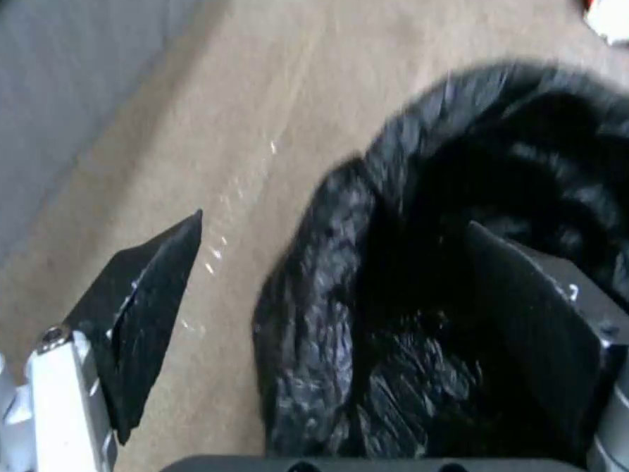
am i right that pixel [136, 204] is further from camera than pixel [250, 141]
A: No B: Yes
A
What is the depth value of pixel [251, 93]?
A: 0.685 metres B: 0.396 metres
A
At what distance from the camera does pixel [187, 135] appear?
A: 1.050 metres B: 0.596 metres C: 0.338 metres
B
How far is pixel [108, 203] from me, looking through this camera?
A: 0.306 metres B: 0.476 metres
B
Please determine how far apart pixel [187, 135] and pixel [250, 141] are.
A: 0.219 metres B: 0.110 metres
B
If you stretched a string from pixel [136, 204] straight to pixel [108, 203], how long would it be?
A: 0.041 metres B: 0.005 metres C: 0.020 metres D: 0.010 metres
A
Which of the two, pixel [103, 168] or pixel [360, 142], is further from the camera?
A: pixel [103, 168] B: pixel [360, 142]
B
